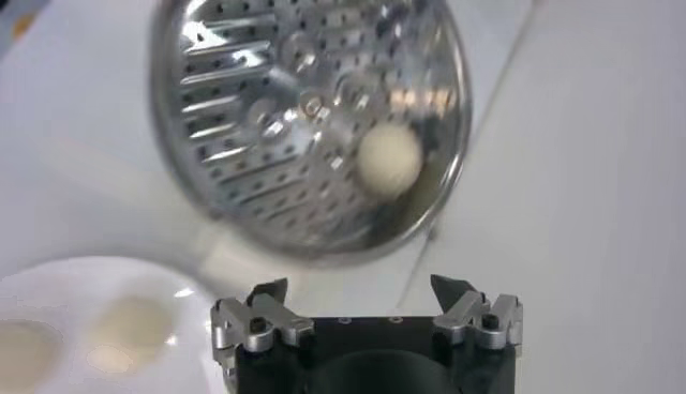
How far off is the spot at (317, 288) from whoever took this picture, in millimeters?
About 525 millimeters.
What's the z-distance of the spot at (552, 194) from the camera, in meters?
Around 0.539 meters.
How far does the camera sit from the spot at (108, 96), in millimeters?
400 millimeters from the camera.
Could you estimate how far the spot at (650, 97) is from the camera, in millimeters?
It's about 587 millimeters away.
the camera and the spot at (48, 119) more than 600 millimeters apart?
nope
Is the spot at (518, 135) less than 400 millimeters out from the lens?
nope
